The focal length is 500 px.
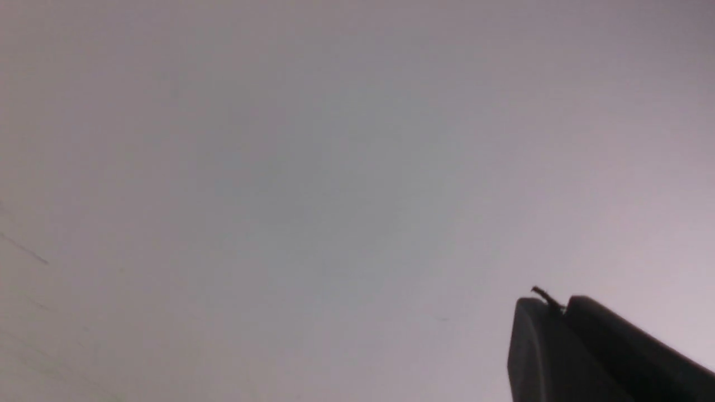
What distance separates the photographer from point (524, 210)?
24.42 inches

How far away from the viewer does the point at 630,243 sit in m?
0.655

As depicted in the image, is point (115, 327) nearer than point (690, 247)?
Yes

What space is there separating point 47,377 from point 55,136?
0.992ft

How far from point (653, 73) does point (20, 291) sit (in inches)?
30.21

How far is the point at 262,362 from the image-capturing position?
64.3 centimetres

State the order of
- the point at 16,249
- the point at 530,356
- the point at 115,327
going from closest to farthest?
1. the point at 530,356
2. the point at 16,249
3. the point at 115,327

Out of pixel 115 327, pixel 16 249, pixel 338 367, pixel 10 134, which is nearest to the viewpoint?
pixel 10 134

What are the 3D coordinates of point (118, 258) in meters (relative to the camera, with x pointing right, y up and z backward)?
(-0.275, -0.058, -0.576)

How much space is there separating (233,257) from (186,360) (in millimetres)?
154

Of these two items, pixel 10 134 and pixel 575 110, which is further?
pixel 575 110

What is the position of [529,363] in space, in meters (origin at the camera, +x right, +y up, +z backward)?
(0.034, -0.032, -0.103)

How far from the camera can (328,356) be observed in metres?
0.652

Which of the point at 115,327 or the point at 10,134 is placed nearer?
the point at 10,134

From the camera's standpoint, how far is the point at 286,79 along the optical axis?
0.533 m

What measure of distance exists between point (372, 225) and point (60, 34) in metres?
0.377

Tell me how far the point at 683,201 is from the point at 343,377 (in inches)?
19.35

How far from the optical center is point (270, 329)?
629 millimetres

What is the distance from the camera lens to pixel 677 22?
22.47 inches

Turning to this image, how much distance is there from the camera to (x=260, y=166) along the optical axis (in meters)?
0.561

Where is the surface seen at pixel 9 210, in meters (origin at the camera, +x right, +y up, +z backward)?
(-0.377, -0.004, -0.543)

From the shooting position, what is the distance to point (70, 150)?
1.743 ft

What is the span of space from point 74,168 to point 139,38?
0.156 m
